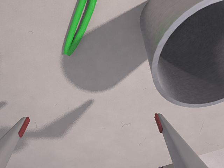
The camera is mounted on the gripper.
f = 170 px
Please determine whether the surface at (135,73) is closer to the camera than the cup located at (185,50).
no
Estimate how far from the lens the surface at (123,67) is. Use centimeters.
19.4 cm
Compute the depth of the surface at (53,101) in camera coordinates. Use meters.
0.218 m
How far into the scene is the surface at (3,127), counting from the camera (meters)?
0.242 m
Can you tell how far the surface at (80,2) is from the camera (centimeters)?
14.7 cm
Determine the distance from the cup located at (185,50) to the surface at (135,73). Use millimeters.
66 mm
